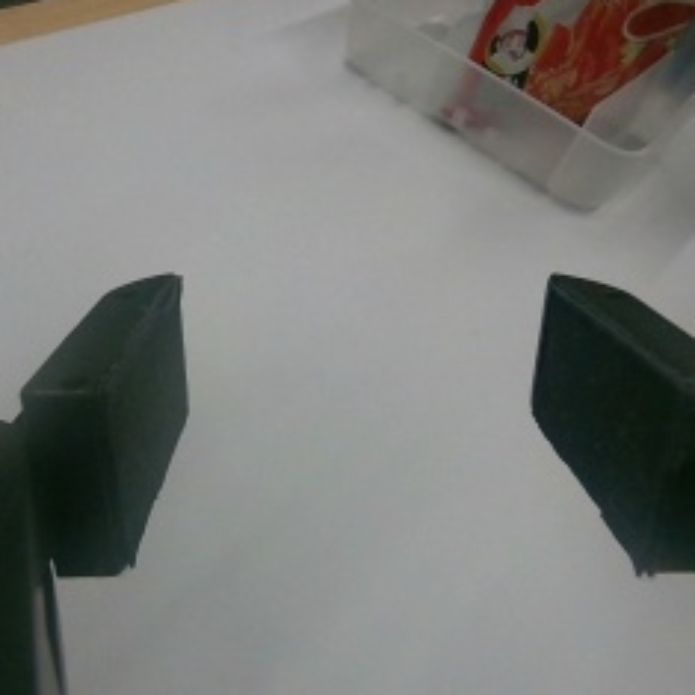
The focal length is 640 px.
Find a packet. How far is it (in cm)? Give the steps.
Position in the image: (572, 36)
Endpoints: (471, 54), (663, 54)
Span in the image = 663 - 471 = 192 px
Physical span ≈ 12.1 cm
Depth = focal length · physical span / span in the image = 640 · 12.1 / 192 = 40.3 cm
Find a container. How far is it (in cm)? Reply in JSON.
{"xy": [587, 161], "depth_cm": 38.1}
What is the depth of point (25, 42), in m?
0.411
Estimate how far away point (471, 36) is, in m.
0.494
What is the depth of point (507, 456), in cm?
28.4
